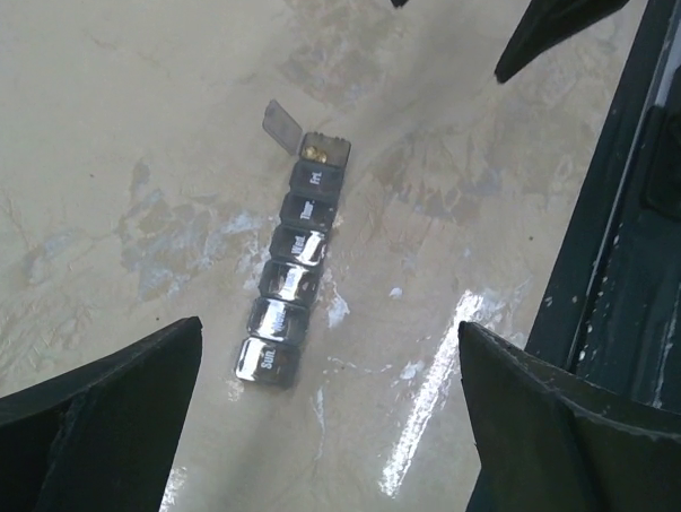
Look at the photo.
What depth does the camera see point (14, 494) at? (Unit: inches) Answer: That's 2.6in.
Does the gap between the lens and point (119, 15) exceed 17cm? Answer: yes
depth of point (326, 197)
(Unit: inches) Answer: About 13.3in.
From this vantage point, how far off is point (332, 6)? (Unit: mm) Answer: Close to 444mm.
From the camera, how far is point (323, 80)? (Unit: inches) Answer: Estimated at 16.1in.
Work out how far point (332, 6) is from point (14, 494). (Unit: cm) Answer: Looks like 47.7cm.
